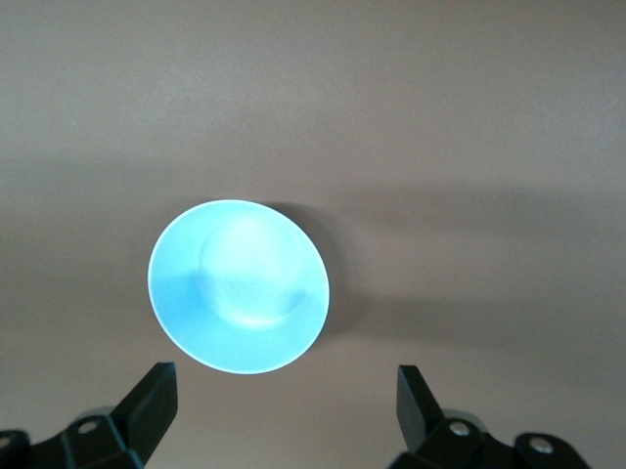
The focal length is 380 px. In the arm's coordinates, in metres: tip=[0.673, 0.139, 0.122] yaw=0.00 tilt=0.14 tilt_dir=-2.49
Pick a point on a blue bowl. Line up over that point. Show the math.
Blue bowl: at (238, 278)
Where the gripper would land: (314, 294)
Error right in the picture ≈ -0.059 m
Error up in the picture ≈ 0.004 m
Picture right, in the arm's axes = (cos(yaw), sin(yaw)) = (cos(0.00), sin(0.00)) = (1.000, 0.000)
Picture up, in the arm's axes = (-sin(yaw), cos(yaw)) = (0.000, 1.000)
Move = error right × picture right + error up × picture up = -0.059 × (1.000, 0.000) + 0.004 × (0.000, 1.000) = (-0.059, 0.004) m
Target = tip + move = (0.673, 0.139) + (-0.059, 0.004) = (0.614, 0.143) m
Length of the move = √((-0.059)² + 0.004²) = 0.059 m
Lined up to begin with (within 0.02 m)? 0.059 ≥ 0.02, so no
